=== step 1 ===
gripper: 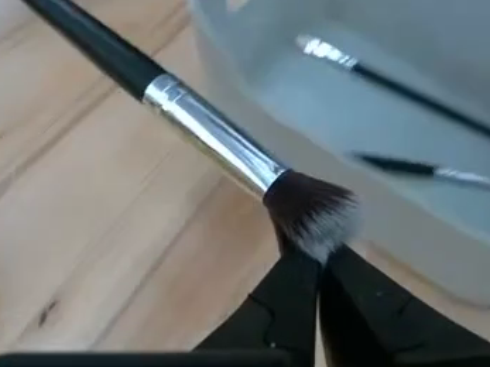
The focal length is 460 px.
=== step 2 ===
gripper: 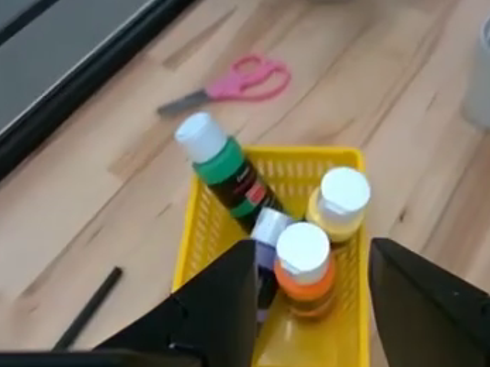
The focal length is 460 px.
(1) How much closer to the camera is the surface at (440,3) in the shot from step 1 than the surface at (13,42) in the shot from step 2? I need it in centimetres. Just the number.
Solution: 161.3
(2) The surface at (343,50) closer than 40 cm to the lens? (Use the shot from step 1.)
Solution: Yes.
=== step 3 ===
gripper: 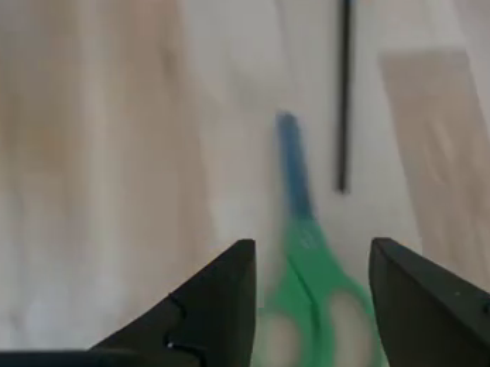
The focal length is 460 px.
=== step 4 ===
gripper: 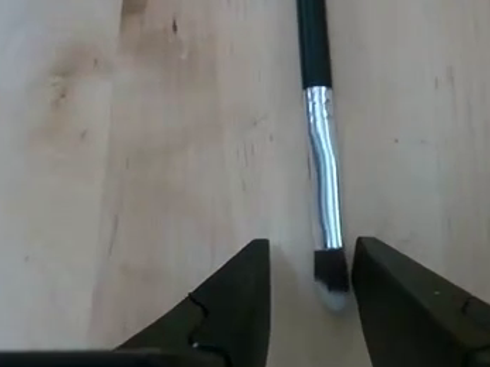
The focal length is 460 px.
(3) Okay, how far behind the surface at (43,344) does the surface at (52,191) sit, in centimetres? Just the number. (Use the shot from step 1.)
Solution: 3.4
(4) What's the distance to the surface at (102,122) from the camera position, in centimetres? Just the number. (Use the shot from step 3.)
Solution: 19.9
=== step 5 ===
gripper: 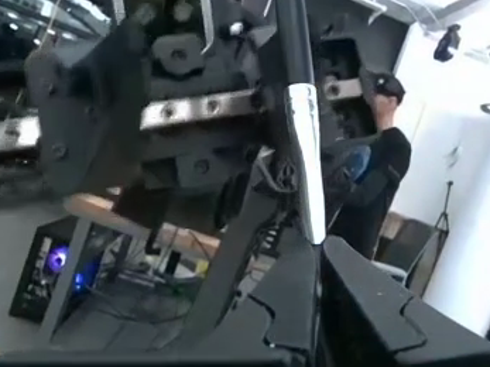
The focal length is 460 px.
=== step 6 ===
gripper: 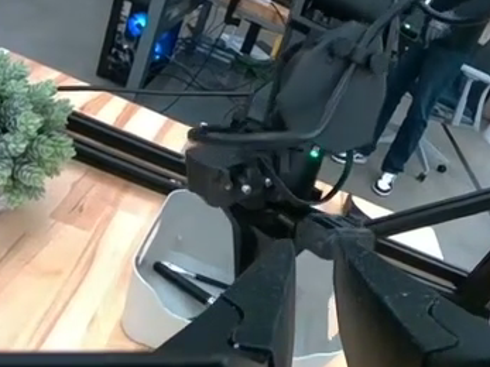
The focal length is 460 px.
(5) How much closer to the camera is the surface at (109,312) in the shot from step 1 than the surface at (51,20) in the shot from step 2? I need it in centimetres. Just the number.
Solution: 171.1
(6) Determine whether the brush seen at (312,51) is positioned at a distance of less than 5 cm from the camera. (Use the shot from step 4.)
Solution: No.
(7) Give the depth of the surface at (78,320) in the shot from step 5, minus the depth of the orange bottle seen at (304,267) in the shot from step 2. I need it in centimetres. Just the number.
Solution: 212.4
